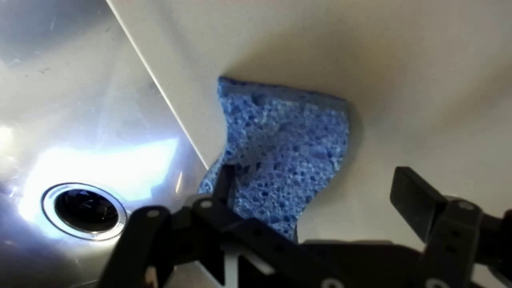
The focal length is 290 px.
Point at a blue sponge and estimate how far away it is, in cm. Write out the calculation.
Pixel: (296, 156)
Edges: (222, 152), (337, 172)
Span in the image = sqrt((337 - 222)**2 + (172 - 152)**2) = 117 px
Actual span ~ 6.4 cm
Depth = focal length * actual span / span in the image = 290 * 6.4 / 117 = 15.9 cm
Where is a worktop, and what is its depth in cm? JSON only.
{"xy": [432, 100], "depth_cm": 15.8}
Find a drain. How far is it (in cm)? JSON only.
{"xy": [120, 218], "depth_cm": 44.3}
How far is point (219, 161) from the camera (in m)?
0.163
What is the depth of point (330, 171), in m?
0.161
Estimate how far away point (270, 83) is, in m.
0.149
